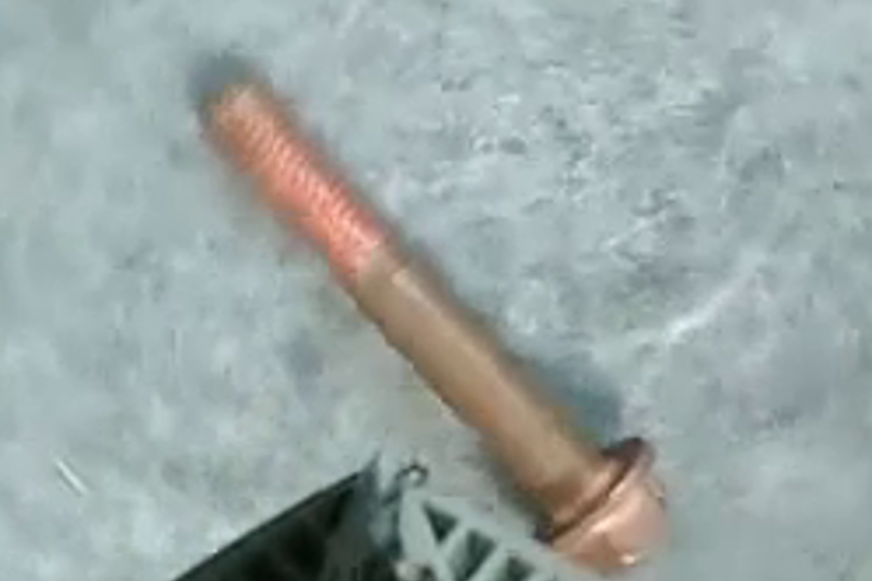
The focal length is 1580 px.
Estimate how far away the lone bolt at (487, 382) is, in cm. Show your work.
Physical size ~ 8.2 cm
Edge pixels: (196, 91), (654, 549)
Size in pixels = sqrt((654 - 196)**2 + (549 - 91)**2) = 648 px
Distance from the camera = focal length * physical size / size in pixels = 1580 * 8.2 / 648 = 20.0 cm
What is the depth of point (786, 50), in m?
0.201
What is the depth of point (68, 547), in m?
0.199
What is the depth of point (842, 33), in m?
0.201
